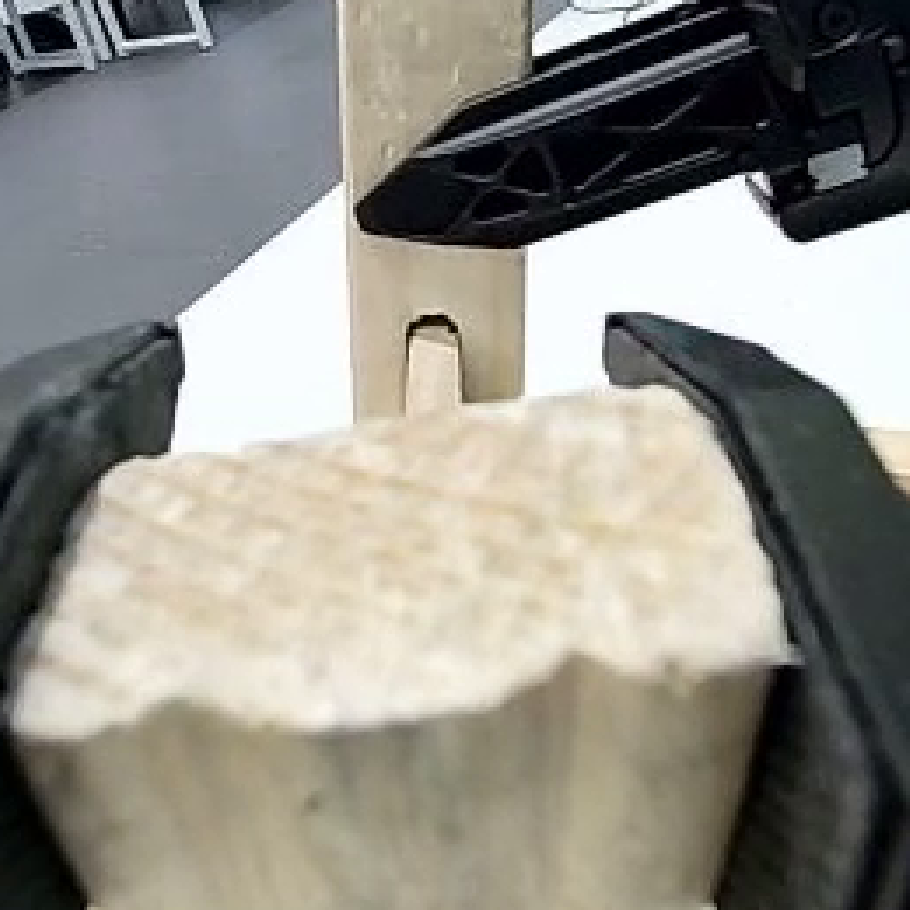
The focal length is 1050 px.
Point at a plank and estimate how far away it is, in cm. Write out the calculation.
Pixel: (376, 694)
Opposite edges: (49, 815), (752, 741)
Span in the image = √((752 − 49)² + (815 − 741)²) = 707 px
True span ≈ 4.1 cm
Distance from the camera = focal length × true span / span in the image = 1050 × 4.1 / 707 = 6.1 cm
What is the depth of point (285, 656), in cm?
6.0
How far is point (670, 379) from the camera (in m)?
0.078
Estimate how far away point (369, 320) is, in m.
0.213
